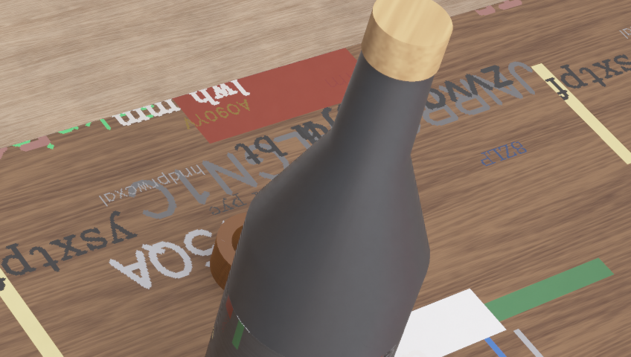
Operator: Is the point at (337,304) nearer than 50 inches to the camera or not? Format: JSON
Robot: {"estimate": true}
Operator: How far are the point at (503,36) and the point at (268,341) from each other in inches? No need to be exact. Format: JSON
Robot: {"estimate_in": 19}
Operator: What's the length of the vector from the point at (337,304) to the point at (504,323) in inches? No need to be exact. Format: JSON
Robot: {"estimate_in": 12}
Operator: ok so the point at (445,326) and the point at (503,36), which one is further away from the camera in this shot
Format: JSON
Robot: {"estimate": "point at (503,36)"}
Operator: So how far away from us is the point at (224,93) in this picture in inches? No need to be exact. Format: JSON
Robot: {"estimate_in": 44}
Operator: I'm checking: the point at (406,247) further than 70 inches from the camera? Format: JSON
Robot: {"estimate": false}
